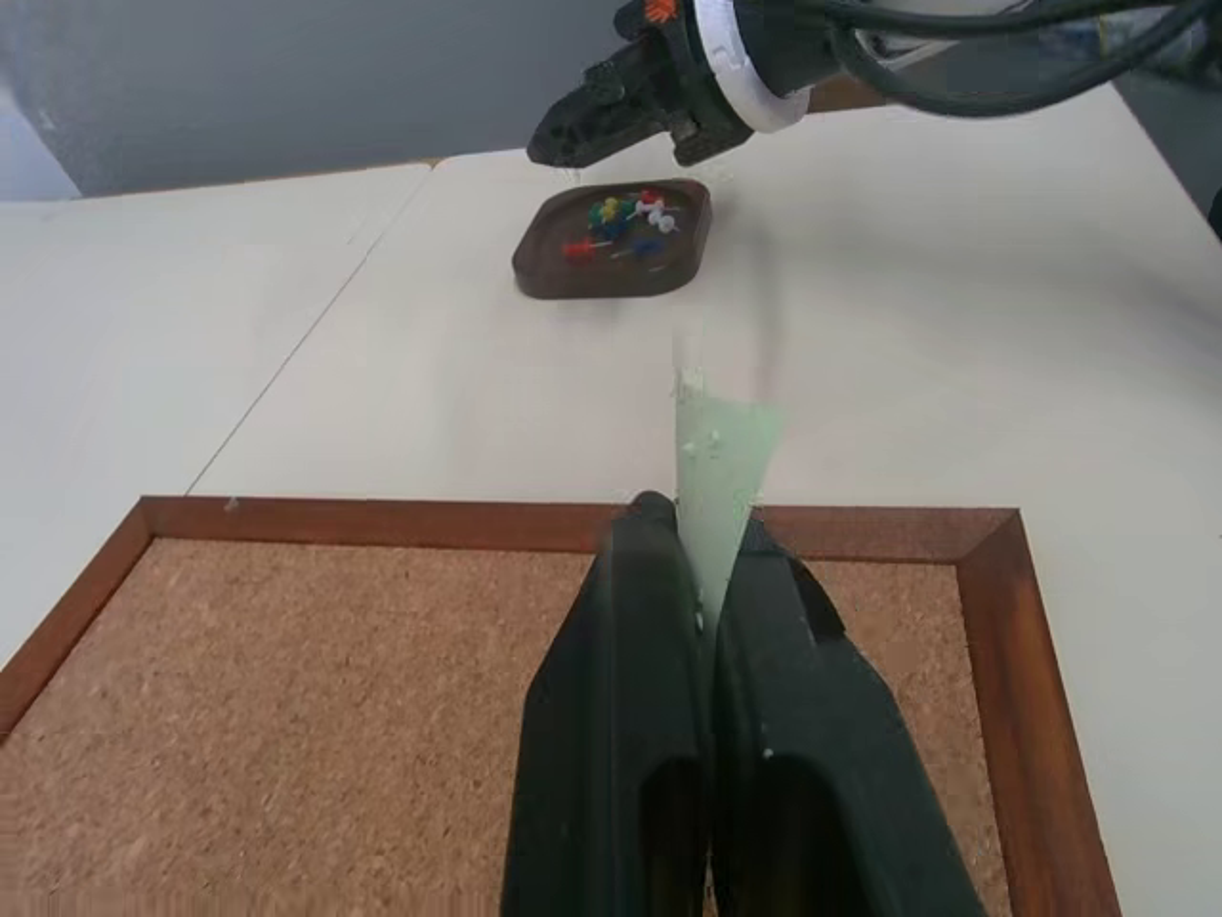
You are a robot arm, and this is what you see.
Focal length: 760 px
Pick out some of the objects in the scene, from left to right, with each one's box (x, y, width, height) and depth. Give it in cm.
- framed cork board: [0, 497, 1119, 418], 20.5 cm
- dark brown tray: [512, 180, 200, 118], 34.8 cm
- colorful push pin: [561, 239, 50, 25], 35.2 cm

